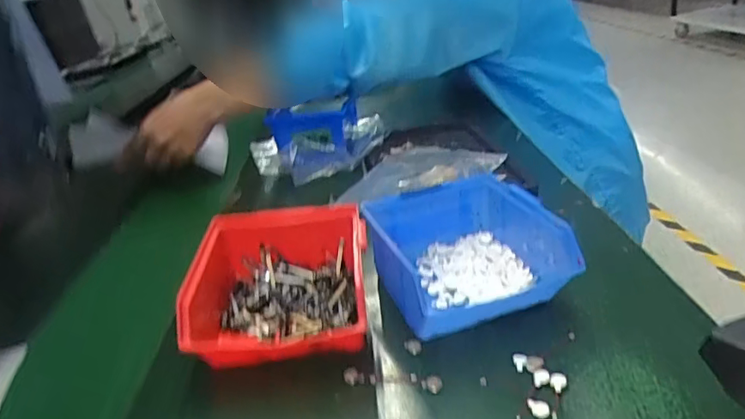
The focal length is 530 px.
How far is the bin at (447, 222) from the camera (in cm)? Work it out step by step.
Edges: (385, 288), (571, 227)
True span ≈ 15.2 cm
Apparent span = sqrt((571 - 385)^2 + (288 - 227)^2) = 196 px
Depth = focal length * true span / apparent span = 530 * 15.2 / 196 = 41.1 cm
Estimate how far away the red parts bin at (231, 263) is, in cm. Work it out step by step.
Edges: (176, 298), (364, 298)
True span ≈ 14.0 cm
Apparent span = 364 - 176 = 188 px
Depth = focal length * true span / apparent span = 530 * 14.0 / 188 = 39.5 cm
